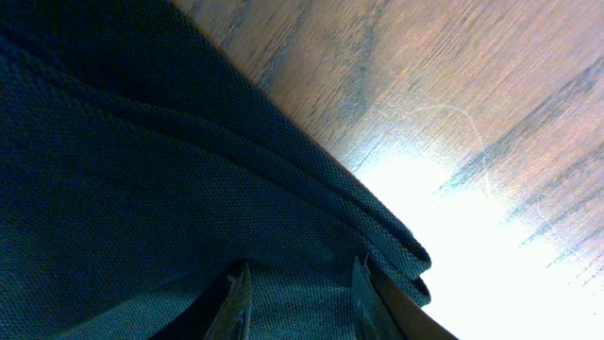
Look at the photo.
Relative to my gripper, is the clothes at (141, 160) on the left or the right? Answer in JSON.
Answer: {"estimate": "left"}
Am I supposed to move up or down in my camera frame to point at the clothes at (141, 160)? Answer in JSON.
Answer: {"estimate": "up"}
